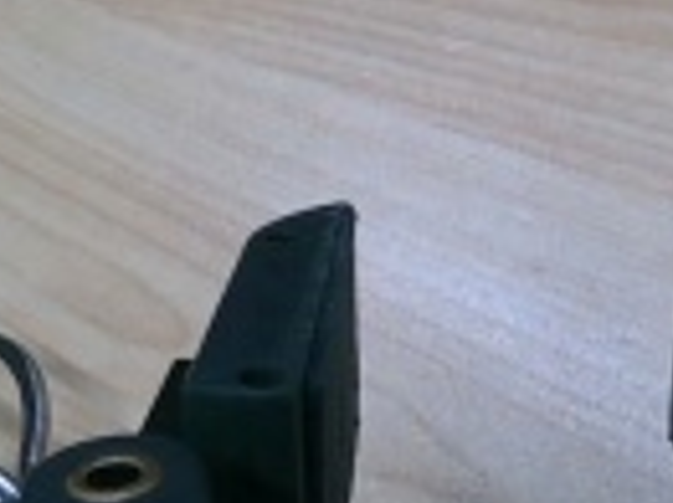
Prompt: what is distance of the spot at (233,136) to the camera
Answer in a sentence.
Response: In camera coordinates, the spot at (233,136) has a depth of 17.7 cm.

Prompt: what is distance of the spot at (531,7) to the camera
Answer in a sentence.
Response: In camera coordinates, the spot at (531,7) has a depth of 17.9 cm.

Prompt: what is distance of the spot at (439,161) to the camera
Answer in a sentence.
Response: In camera coordinates, the spot at (439,161) has a depth of 16.6 cm.

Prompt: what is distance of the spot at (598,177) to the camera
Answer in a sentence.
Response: In camera coordinates, the spot at (598,177) has a depth of 15.8 cm.

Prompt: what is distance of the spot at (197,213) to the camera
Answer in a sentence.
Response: In camera coordinates, the spot at (197,213) has a depth of 17.0 cm.

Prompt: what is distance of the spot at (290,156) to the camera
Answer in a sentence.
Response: In camera coordinates, the spot at (290,156) has a depth of 17.3 cm.

